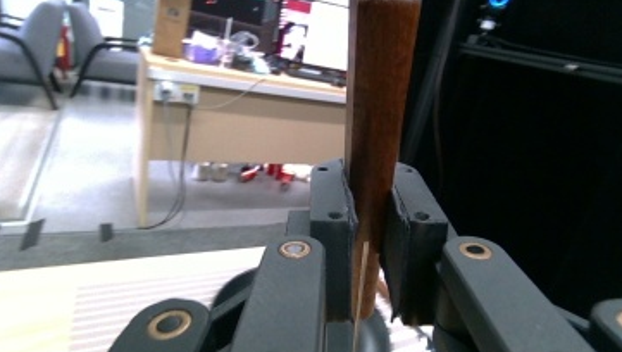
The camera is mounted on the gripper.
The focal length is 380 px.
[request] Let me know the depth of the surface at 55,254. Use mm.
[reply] Maybe 1466 mm.
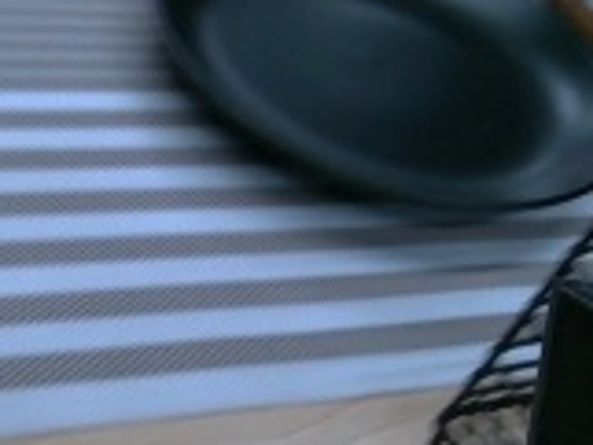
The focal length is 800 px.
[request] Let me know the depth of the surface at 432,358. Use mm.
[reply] Maybe 274 mm.
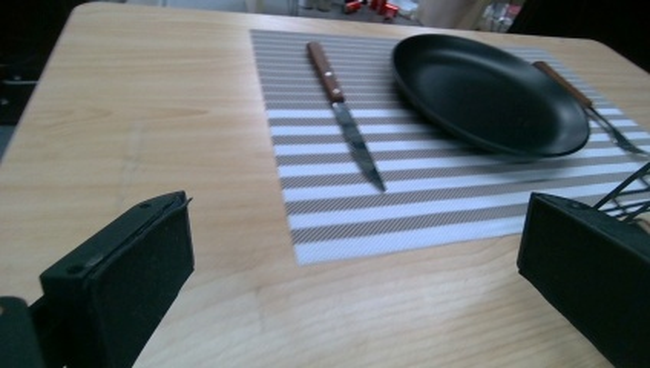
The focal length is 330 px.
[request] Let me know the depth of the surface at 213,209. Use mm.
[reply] Maybe 220 mm.
